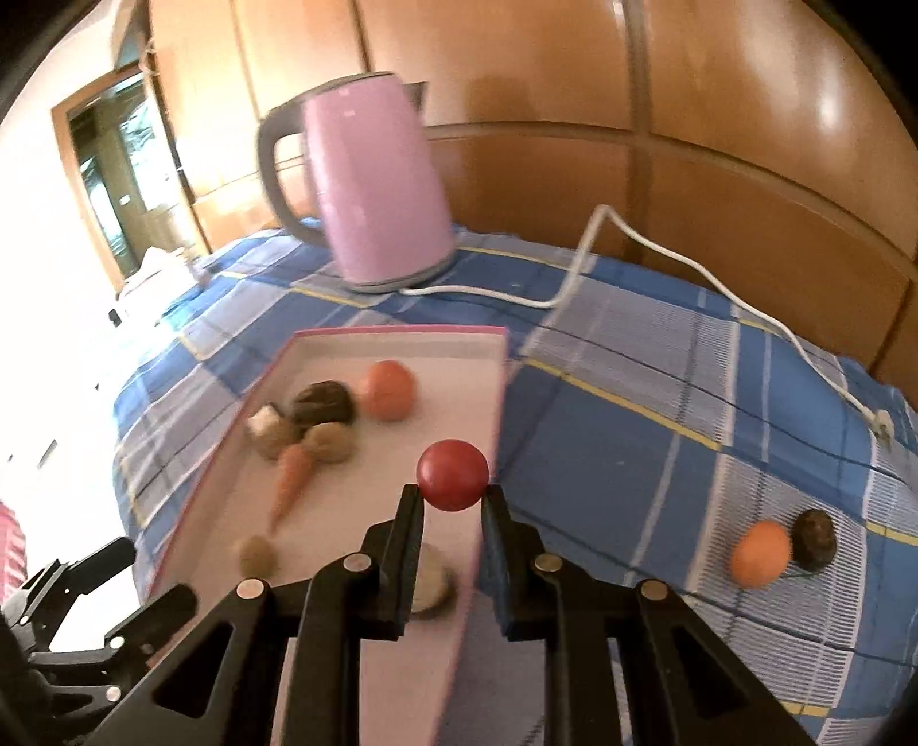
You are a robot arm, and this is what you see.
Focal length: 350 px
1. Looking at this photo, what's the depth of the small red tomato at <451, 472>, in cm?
roughly 11.1cm
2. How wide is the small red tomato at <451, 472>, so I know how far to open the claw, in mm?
roughly 23mm
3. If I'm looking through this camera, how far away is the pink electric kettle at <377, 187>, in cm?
roughly 28.9cm
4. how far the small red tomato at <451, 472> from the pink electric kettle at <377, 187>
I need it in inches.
roughly 11.7in
